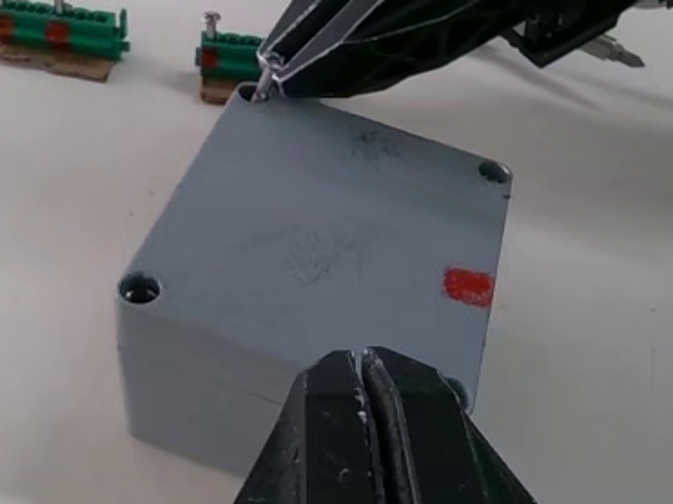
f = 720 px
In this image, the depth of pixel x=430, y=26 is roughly 170 millimetres.
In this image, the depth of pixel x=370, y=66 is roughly 176 millimetres.
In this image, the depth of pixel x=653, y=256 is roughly 252 millimetres.
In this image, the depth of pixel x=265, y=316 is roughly 135 millimetres.
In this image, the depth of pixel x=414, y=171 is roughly 170 millimetres.
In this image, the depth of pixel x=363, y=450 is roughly 69 millimetres.
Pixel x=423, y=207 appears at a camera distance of 164 millimetres.
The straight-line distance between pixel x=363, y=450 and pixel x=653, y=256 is 212 millimetres.
